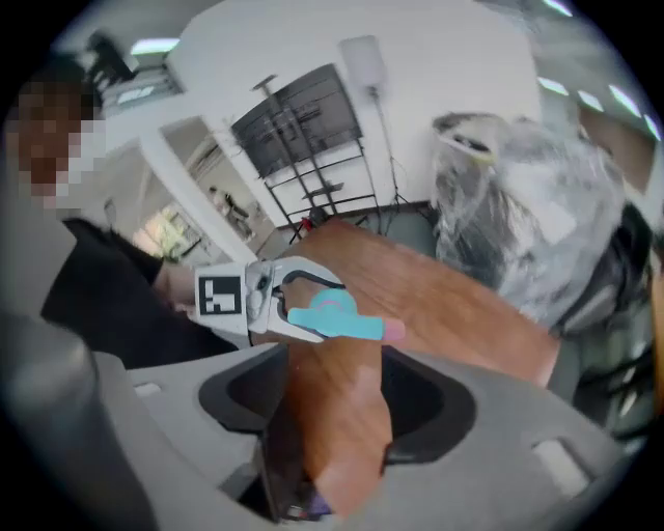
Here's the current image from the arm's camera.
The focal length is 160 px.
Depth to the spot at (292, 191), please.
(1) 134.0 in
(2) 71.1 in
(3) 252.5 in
2
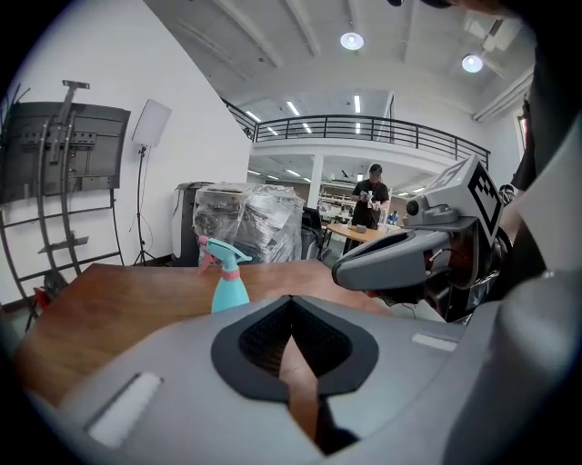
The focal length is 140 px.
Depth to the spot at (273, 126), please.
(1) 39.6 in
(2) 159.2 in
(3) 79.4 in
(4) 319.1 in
2
